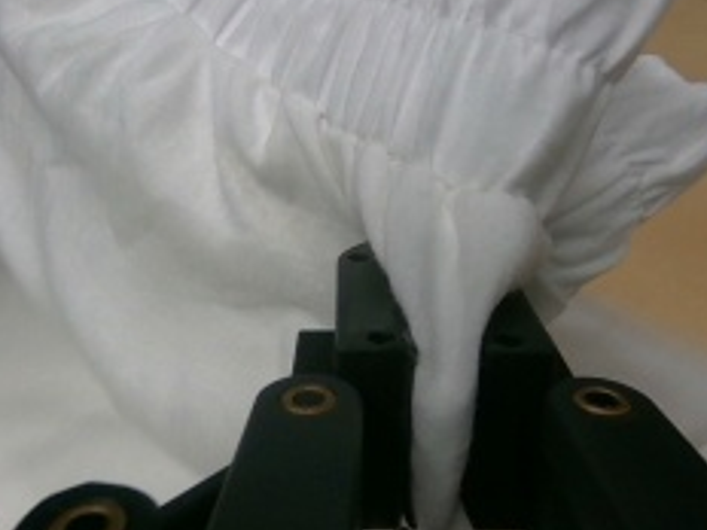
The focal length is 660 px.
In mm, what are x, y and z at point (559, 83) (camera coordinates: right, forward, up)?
(29, 93, 25)

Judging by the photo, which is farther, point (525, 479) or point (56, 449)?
point (56, 449)

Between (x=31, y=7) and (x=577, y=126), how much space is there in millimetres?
121

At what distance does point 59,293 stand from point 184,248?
0.120 ft

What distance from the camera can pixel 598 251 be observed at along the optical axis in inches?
4.11

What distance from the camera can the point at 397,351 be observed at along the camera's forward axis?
78 millimetres

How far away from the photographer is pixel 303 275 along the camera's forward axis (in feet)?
0.346

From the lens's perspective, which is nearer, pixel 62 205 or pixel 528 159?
pixel 528 159

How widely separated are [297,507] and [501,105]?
0.205 feet

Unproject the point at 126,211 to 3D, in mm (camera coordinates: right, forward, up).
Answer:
(-44, 129, 10)

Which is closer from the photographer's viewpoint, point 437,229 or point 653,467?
point 653,467

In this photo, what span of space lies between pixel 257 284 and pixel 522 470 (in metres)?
0.053

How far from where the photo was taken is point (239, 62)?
4.86 inches

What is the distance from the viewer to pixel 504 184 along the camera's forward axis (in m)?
0.091

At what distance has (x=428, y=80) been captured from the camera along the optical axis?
0.098 metres

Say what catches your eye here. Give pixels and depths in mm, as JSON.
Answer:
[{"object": "cloth", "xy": [315, 132], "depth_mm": 104}]

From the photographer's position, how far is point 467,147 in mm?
93

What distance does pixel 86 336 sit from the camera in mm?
132
